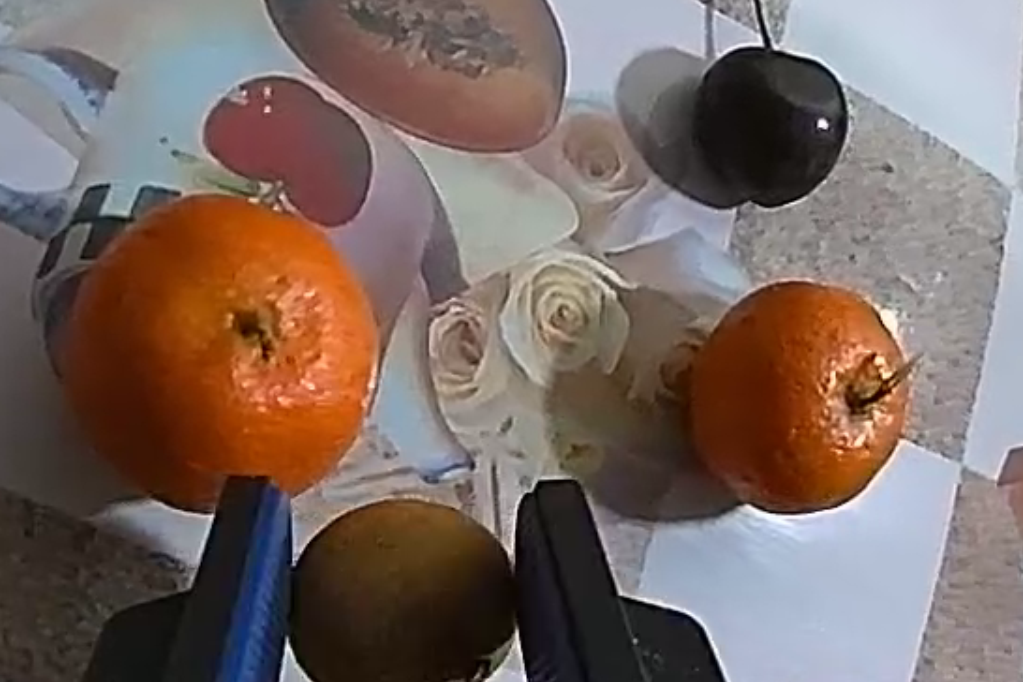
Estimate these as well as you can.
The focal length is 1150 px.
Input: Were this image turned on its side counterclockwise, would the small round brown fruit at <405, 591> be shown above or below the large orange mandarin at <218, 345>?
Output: above
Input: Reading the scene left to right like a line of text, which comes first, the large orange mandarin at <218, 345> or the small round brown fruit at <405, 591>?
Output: the large orange mandarin
